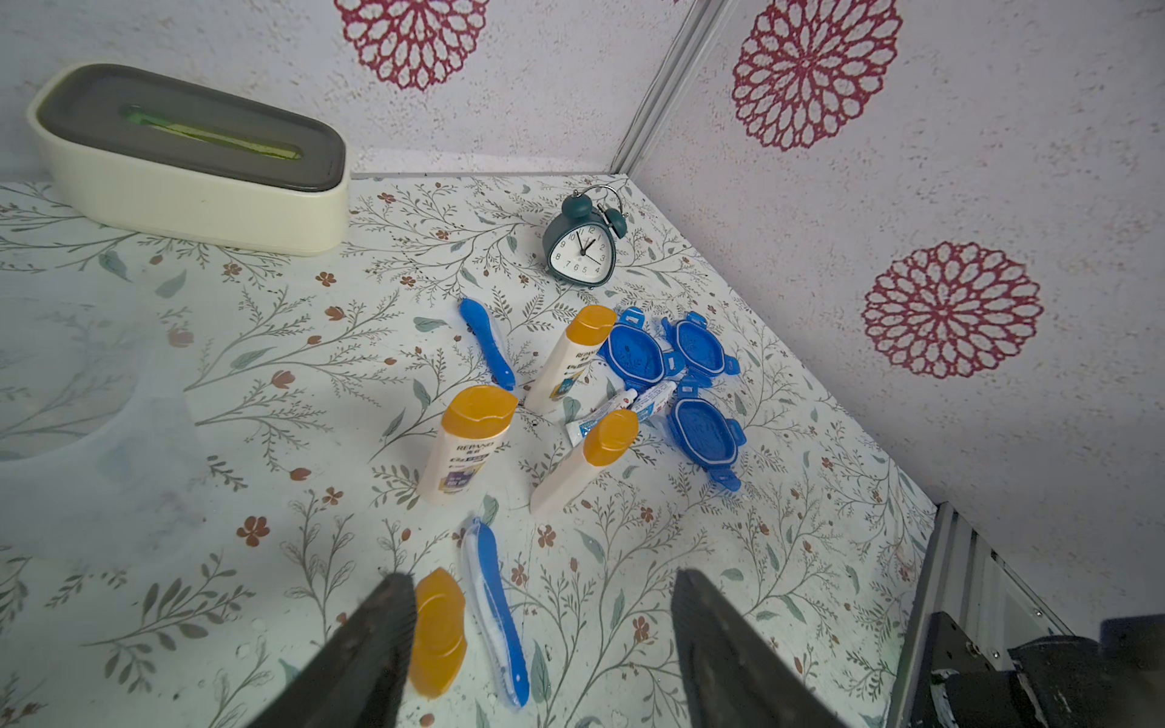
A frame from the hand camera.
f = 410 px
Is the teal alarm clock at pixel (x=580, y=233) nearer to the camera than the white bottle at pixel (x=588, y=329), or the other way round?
The white bottle.
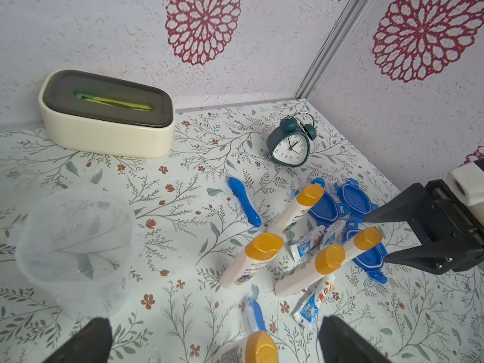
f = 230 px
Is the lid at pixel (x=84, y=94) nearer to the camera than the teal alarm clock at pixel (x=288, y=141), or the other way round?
The lid.
